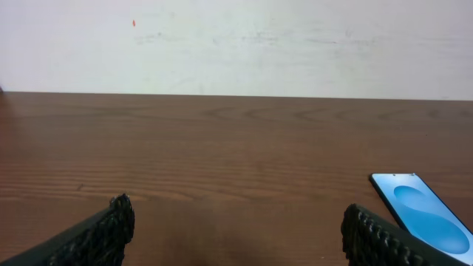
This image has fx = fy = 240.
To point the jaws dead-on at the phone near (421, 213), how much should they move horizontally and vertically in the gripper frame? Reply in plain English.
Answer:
The sideways and vertical offset from the gripper's axis to the phone near (421, 213) is 23.2cm right and 15.0cm down.
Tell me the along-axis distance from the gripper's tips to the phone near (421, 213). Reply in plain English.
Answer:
The approach-axis offset between the TCP and the phone near (421, 213) is 15.5cm.
